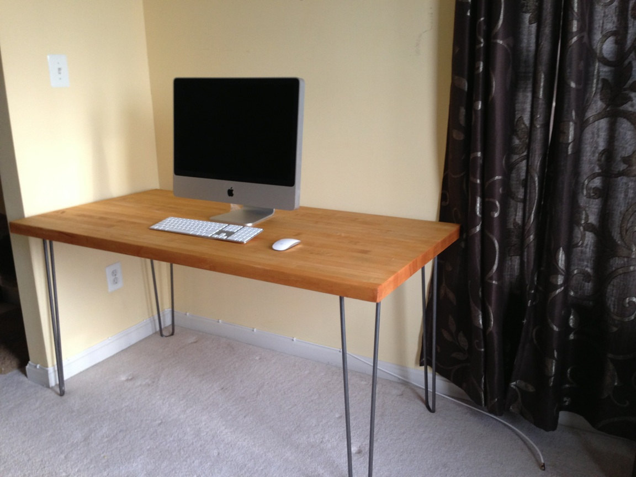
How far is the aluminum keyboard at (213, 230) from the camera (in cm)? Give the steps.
Endpoints: (155, 223), (254, 236)
Physical size ≈ 32.2 cm
Size in the image = √((254 - 155)² + (236 - 223)²) = 100 px
Focal length ≈ 540 px
Depth = focal length · physical size / size in the image = 540 · 32.2 / 100 = 173.9 cm
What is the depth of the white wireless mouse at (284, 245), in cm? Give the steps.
Endpoints: (271, 247), (300, 242)
Physical size ≈ 8.5 cm
Size in the image = √((300 - 271)² + (247 - 242)²) = 29 px
Depth = focal length · physical size / size in the image = 540 · 8.5 / 29 = 158.3 cm
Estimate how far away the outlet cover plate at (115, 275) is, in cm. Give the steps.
Endpoints: (113, 263), (116, 290)
Physical size ≈ 11.8 cm
Size in the image = √((116 - 113)² + (290 - 263)²) = 27 px
Depth = focal length · physical size / size in the image = 540 · 11.8 / 27 = 236.0 cm
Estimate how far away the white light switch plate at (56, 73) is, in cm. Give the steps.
Endpoints: (56, 54), (60, 87)
Physical size ≈ 12.5 cm
Size in the image = √((60 - 56)² + (87 - 54)²) = 33 px
Depth = focal length · physical size / size in the image = 540 · 12.5 / 33 = 204.5 cm
